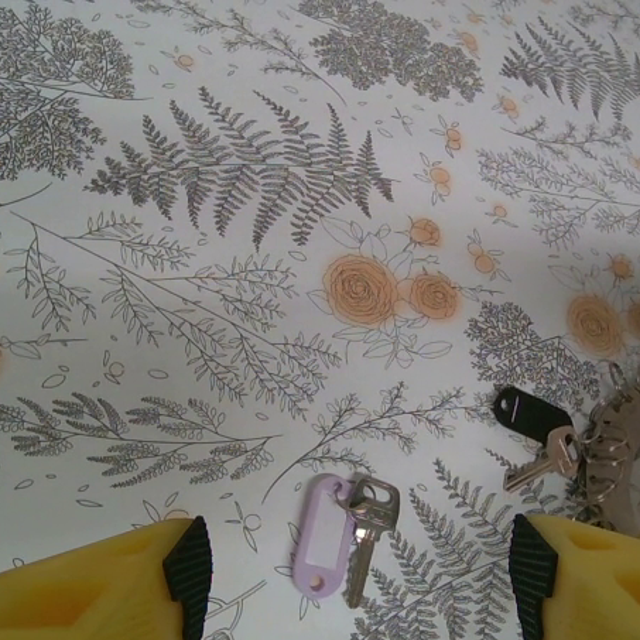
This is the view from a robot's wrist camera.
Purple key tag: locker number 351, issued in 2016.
(1) For a 4.6 centimetres opening, is the purple-tagged key at (321,537) narrow enough?
Solution: yes
(2) wondering how long the purple-tagged key at (321,537) is
Use cm.
Solution: It's about 4.9 centimetres long.
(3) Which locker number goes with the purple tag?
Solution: The purple tag goes with locker number 351.
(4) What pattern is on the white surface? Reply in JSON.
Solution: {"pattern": "botanical", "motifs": ["ferns", "leafy sprigs", "orange flowers"]}
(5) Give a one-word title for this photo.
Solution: Keys
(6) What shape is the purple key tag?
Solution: The purple key tag is a long rectangle with rounded ends.
